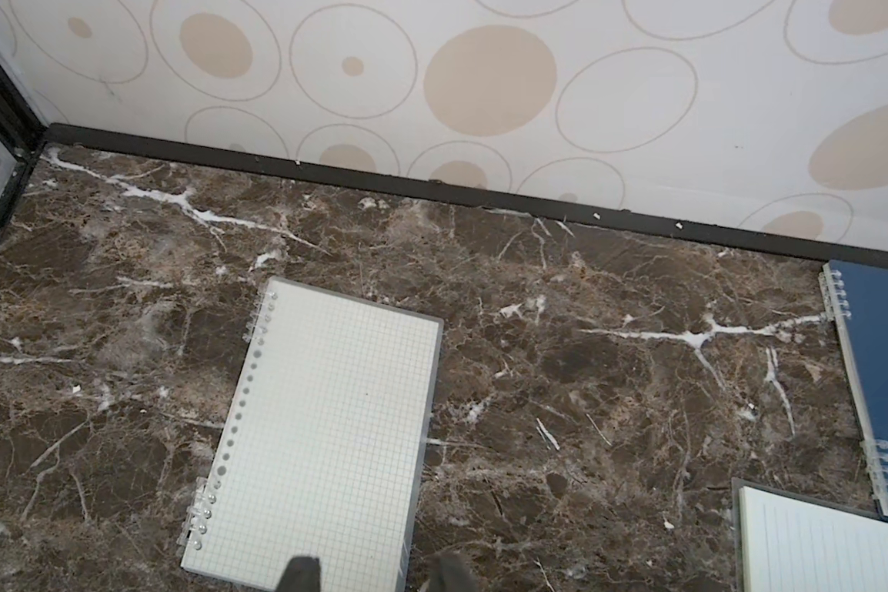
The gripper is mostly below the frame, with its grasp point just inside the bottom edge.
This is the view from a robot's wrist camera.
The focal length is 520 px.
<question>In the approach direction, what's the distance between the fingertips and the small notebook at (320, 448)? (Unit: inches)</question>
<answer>~9.2 inches.</answer>
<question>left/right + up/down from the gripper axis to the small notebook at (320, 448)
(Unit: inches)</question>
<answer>Left 1.5 inches and down 7.3 inches.</answer>
